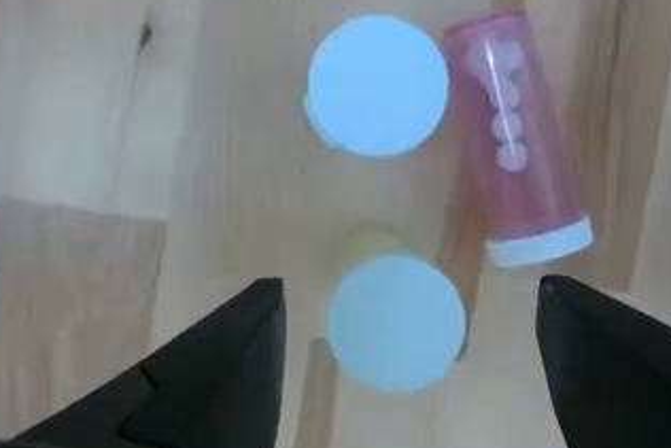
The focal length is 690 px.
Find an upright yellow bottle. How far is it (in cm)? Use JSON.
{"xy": [396, 321], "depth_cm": 12.8}
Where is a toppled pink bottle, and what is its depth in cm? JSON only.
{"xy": [517, 151], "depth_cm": 18.0}
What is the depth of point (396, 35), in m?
0.126
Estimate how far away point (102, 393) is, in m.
0.068
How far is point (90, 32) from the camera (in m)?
0.183
